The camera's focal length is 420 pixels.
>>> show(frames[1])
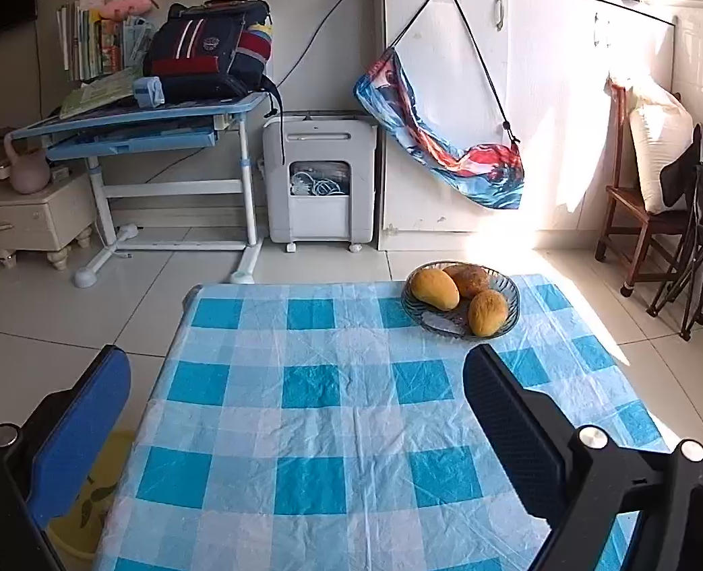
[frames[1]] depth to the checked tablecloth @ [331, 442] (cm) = 35
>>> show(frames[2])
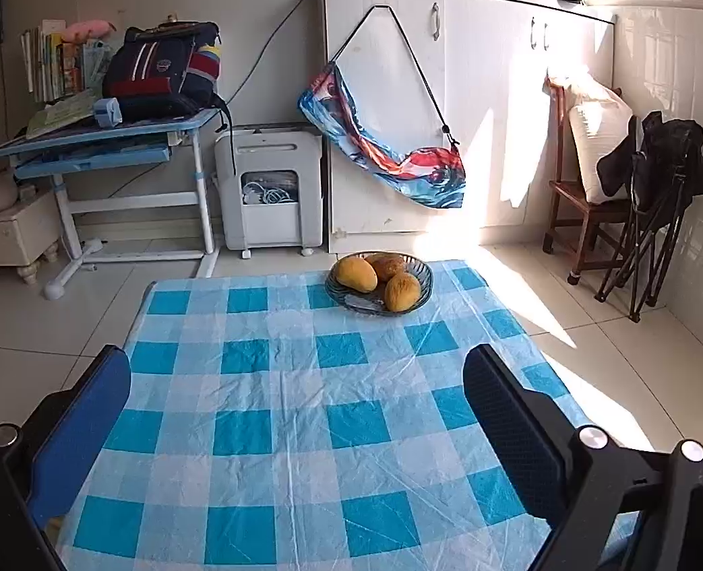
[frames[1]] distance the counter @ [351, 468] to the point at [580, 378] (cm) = 26
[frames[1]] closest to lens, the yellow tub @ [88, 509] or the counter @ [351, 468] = counter
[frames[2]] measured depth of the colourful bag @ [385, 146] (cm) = 134
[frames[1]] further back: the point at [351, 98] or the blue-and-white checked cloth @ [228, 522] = point at [351, 98]
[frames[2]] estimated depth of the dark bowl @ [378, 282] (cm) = 60
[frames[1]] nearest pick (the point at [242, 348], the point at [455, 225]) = point at [242, 348]
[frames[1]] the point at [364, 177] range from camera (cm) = 132
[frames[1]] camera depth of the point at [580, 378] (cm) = 40
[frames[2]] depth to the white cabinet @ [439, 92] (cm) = 128
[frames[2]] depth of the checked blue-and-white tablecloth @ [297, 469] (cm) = 35
